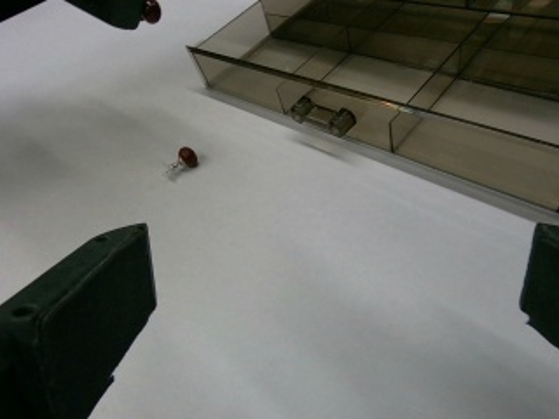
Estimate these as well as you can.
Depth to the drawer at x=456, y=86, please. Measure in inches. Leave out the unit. 7.6
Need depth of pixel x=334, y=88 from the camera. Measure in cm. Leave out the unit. 17.2
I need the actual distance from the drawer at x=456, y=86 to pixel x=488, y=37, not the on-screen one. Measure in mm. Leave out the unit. 28
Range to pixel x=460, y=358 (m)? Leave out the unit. 0.113
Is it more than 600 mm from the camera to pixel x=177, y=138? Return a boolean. False
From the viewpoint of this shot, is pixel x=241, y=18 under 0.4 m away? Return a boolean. True
